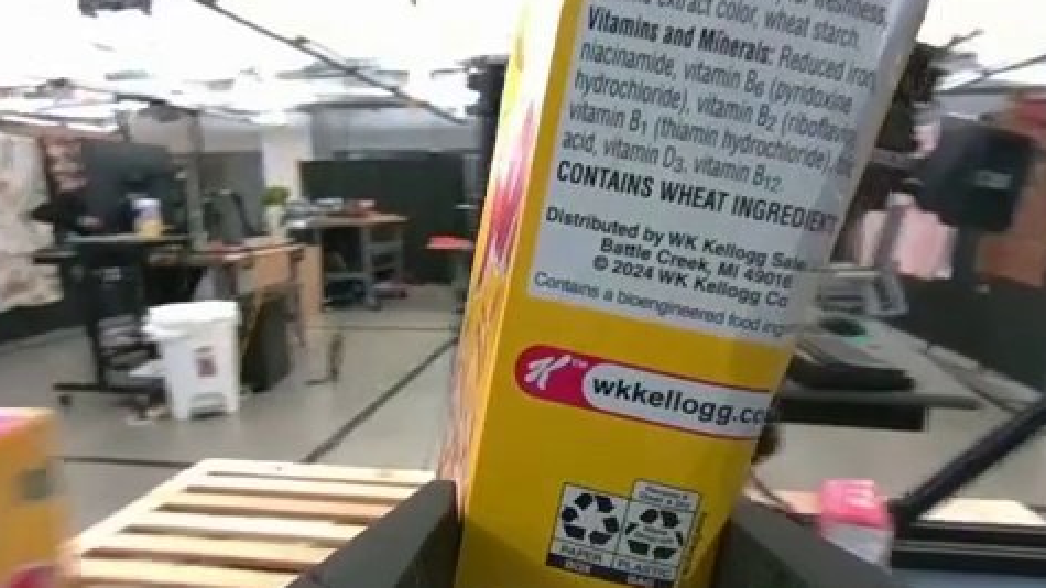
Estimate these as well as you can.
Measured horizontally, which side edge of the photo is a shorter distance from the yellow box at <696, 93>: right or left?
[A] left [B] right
B
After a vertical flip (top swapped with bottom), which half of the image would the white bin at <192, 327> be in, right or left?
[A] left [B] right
A
